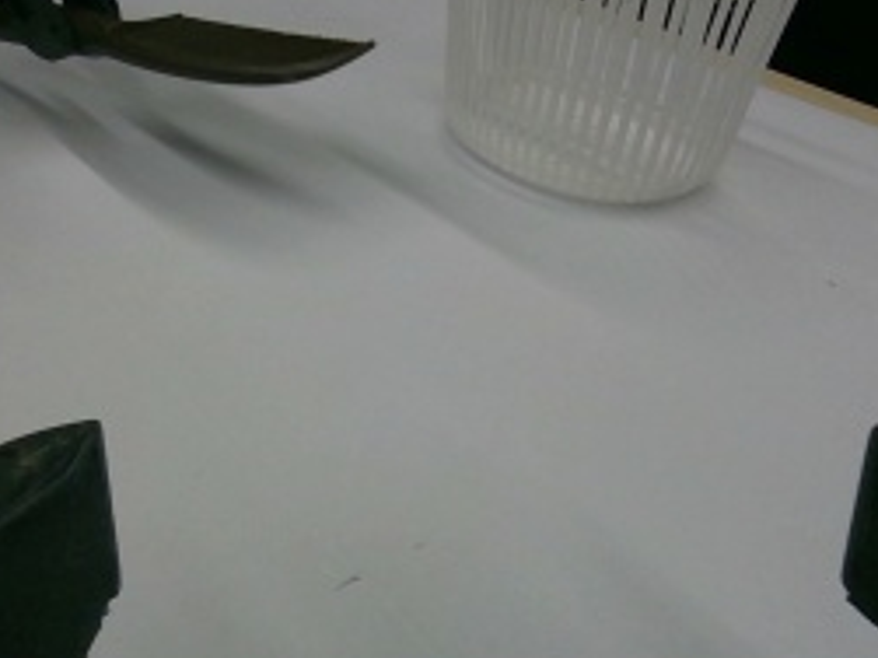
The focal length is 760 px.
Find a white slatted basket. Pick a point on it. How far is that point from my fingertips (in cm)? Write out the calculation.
Where the fingertips would meet: at (475, 446), depth ~ 11.2 cm
White slatted basket: at (603, 71), depth ~ 27.4 cm
Forward = object depth - fingertip depth = 27.4 - 11.2 = 16.2 cm
Right of the fingertips ~ 5.9 cm
Down from the fingertips ~ -12.6 cm
Distance = sqrt(forward**2 + right**2 + down**2) = sqrt(16.2**2 + 5.9**2 + (-12.6)**2) = 21.4 cm
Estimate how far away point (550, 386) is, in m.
0.224
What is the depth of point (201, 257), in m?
0.261
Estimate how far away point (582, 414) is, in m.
0.216
